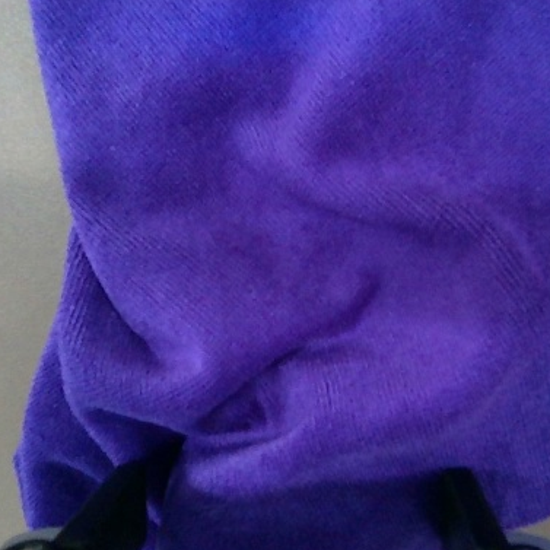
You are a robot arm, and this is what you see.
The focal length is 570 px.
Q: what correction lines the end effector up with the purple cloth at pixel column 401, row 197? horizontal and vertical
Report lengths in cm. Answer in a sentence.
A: Along its own axes, the gripper should go toward the purple cloth by 2.6cm to the right and 8.2cm up.
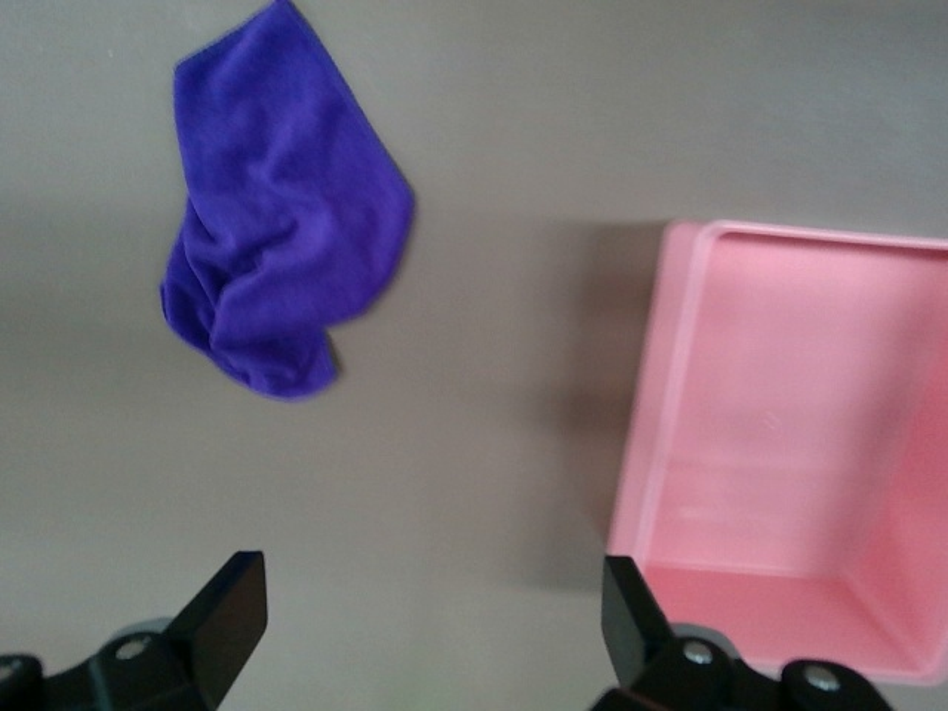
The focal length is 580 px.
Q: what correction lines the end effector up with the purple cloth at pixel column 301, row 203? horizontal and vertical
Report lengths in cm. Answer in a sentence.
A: Along its own axes, the gripper should go toward the purple cloth by 11.5cm to the left and 14.2cm up.
